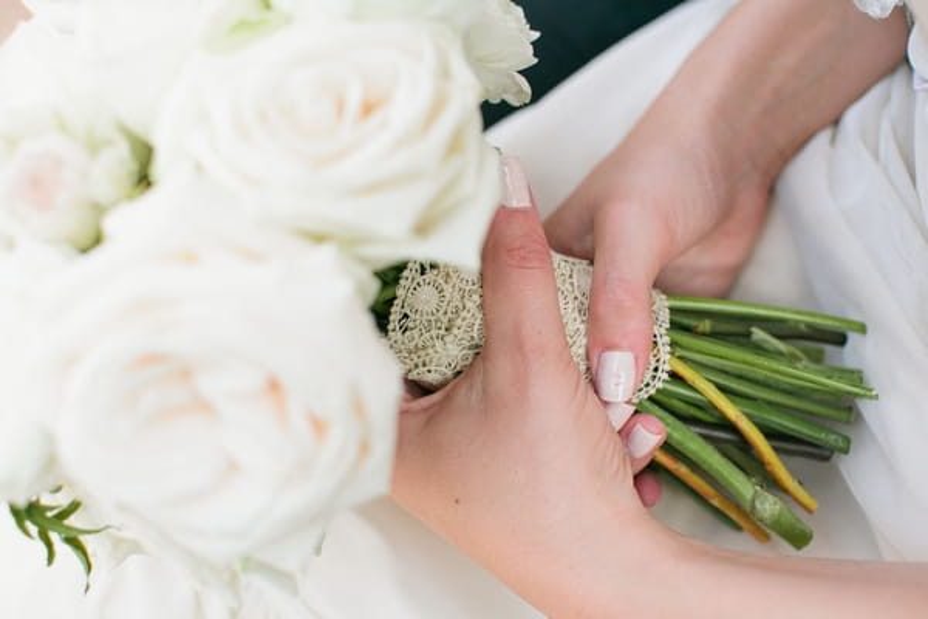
What's the end-to-end length of the crochet lace ribbon?
Answer:
10.5 cm
Does the cream rose @ <214, 386> measure less than 7 cm from side to side?
Answer:
no
please estimate depth for the cream rose @ <214, 386>
Answer:
36.9 cm
Give the depth of the crochet lace ribbon relative to the camera.
Answer:
55.4 cm
